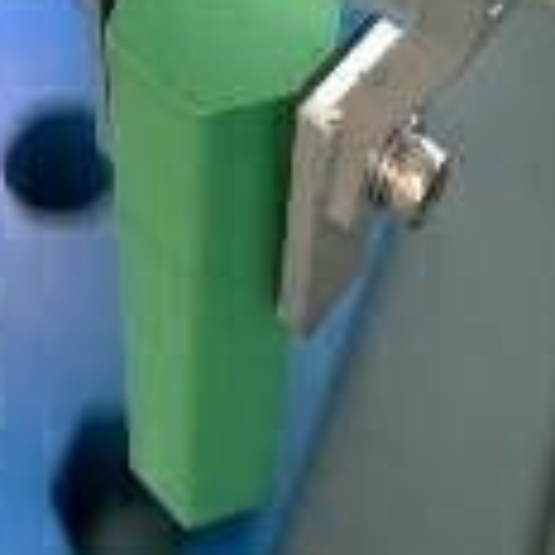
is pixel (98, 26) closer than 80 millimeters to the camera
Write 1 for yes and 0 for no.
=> 0
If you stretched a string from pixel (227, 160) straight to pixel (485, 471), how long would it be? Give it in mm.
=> 198 millimeters
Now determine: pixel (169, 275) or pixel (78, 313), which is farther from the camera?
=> pixel (78, 313)
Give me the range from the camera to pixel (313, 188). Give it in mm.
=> 120 millimeters
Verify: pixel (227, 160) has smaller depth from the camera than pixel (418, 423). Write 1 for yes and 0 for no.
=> 1
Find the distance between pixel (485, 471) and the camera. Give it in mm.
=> 285 millimeters
